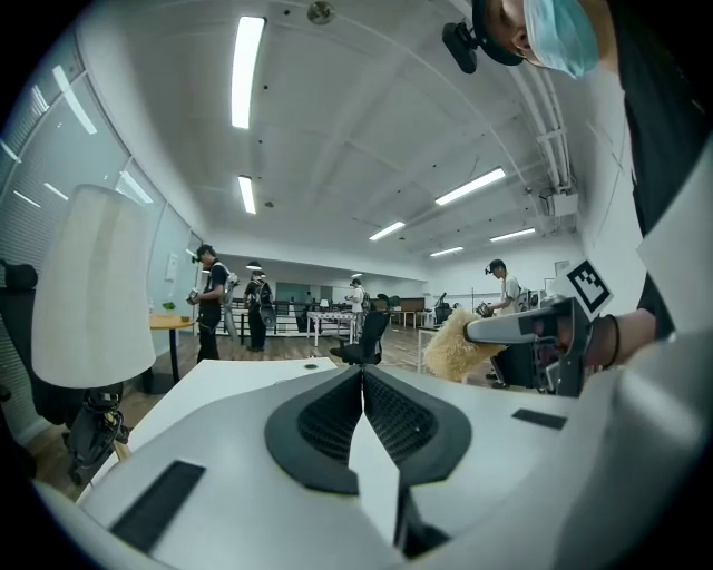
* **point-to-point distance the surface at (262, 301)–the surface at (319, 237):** 294 cm
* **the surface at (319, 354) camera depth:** 310 cm
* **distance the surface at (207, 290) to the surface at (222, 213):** 363 cm
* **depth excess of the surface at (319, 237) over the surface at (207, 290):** 368 cm
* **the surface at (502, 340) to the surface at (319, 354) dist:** 339 cm
